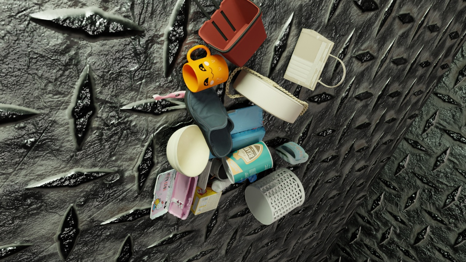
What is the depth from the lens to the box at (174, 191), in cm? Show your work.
Edge pixels: (172, 169), (162, 215)
Physical size parallel to the image plane ≈ 15.4 cm
Size in pixels = √((172 − 162)² + (215 − 169)²) = 47 px
Focal length ≈ 330 px
Depth = focal length × physical size ÷ size in pixels = 330 × 15.4 ÷ 47 = 108.1 cm
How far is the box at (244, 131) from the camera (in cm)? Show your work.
Edge pixels: (259, 107), (230, 151)
Physical size parallel to the image plane ≈ 17.4 cm
Size in pixels = √((259 − 230)² + (151 − 107)²) = 53 px
Depth = focal length × physical size ÷ size in pixels = 330 × 17.4 ÷ 53 = 108.3 cm
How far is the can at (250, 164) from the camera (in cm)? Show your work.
Edge pixels: (225, 171), (270, 152)
Physical size parallel to the image plane ≈ 16.4 cm
Size in pixels = √((270 − 225)² + (171 − 152)²) = 49 px
Depth = focal length × physical size ÷ size in pixels = 330 × 16.4 ÷ 49 = 110.4 cm
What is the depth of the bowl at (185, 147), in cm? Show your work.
Edge pixels: (190, 125), (190, 177)
Physical size parallel to the image plane ≈ 15.3 cm
Size in pixels = 177 − 125 = 52 px
Depth = focal length × physical size ÷ size in pixels = 330 × 15.3 ÷ 52 = 97.1 cm
